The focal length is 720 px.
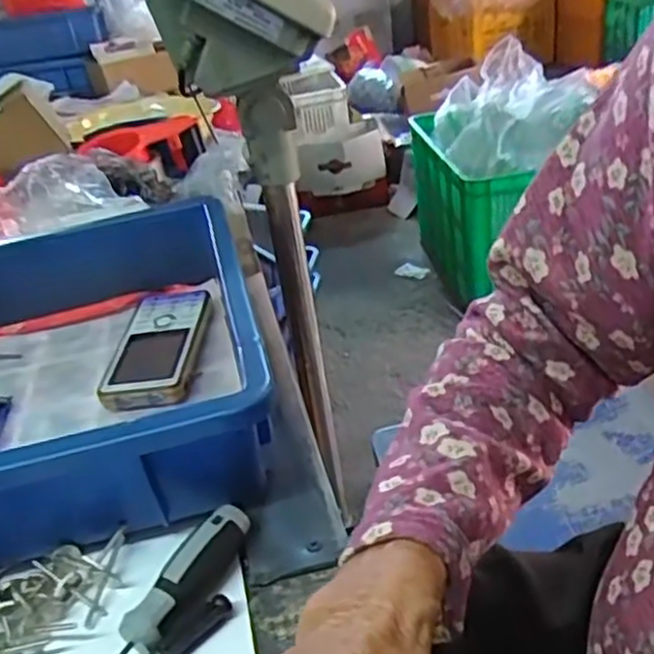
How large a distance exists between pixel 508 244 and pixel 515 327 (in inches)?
1.66

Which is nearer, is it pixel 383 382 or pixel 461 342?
pixel 461 342

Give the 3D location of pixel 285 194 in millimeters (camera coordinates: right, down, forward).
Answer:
(-49, -156, 874)

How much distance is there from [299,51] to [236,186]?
18.6 centimetres

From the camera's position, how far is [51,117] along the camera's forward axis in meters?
0.86

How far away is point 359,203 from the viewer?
9.562ft

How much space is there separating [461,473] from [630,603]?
82 millimetres

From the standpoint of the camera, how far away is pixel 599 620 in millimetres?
278

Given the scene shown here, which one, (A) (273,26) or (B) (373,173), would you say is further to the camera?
(B) (373,173)

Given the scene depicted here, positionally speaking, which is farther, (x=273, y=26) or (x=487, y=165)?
(x=487, y=165)

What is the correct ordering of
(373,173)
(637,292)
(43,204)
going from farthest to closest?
(373,173) → (43,204) → (637,292)

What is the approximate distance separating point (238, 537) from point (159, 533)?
56 mm

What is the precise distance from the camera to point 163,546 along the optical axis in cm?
37.6

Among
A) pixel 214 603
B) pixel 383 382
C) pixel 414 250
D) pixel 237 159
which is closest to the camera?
pixel 214 603

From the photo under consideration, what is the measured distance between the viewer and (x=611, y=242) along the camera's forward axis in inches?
10.62

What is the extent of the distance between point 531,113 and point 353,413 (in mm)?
1091

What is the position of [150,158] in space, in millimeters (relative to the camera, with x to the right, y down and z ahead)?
(-205, -195, 870)

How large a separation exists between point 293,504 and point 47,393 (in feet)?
0.74

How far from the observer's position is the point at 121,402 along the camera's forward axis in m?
0.47

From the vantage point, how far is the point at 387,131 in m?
2.89

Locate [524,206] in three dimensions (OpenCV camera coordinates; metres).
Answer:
(0.086, -0.052, 0.310)

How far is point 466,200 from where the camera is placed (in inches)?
66.87

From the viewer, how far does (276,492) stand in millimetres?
387
